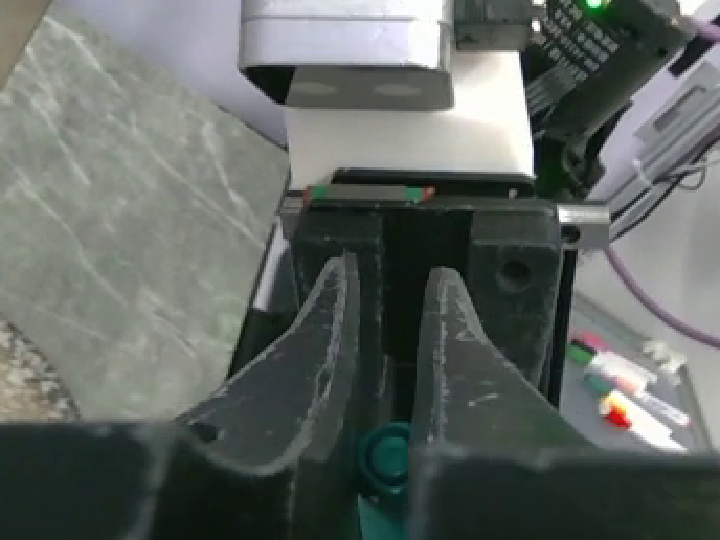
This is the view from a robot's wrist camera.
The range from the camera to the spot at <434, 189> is 197mm.
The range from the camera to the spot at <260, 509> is 48mm.
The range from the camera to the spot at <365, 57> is 150mm.
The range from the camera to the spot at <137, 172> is 633mm.
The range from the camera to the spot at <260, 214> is 694mm.
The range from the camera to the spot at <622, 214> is 808mm.
